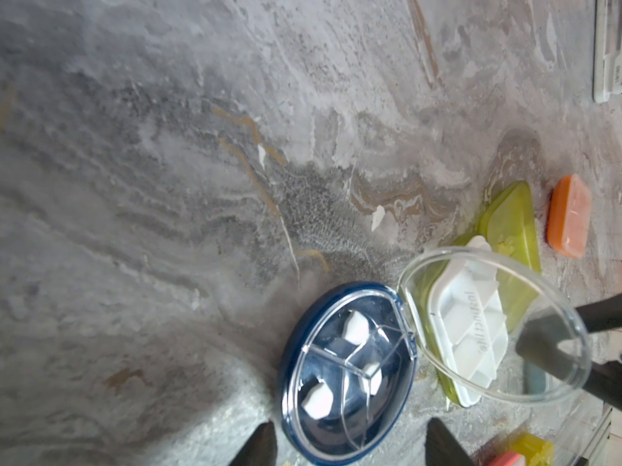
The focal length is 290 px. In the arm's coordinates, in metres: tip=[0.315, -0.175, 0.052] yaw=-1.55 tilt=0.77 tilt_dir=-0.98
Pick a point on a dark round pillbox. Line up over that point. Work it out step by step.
Dark round pillbox: pixel (342, 374)
Going straight down, the gripper lands at: (305, 396)
Error right in the picture: about 0.018 m
Error up in the picture: about 0.005 m
Picture right, in the arm's axes = (cos(yaw), sin(yaw)) = (cos(-1.55), sin(-1.55)) = (0.021, -1.000)
Picture up, in the arm's axes = (-sin(yaw), cos(yaw)) = (1.000, 0.021)
Move = error right * picture right + error up * picture up = 0.018 * (0.021, -1.000) + 0.005 * (1.000, 0.021) = (0.005, -0.018) m
Target = tip + move = (0.315, -0.175) + (0.005, -0.018) = (0.320, -0.193) m
Length of the move = sqrt(0.005^2 + (-0.018)^2) = 0.019 m
Lined up before moving (within 0.02 m)? 0.019 < 0.02, so yes
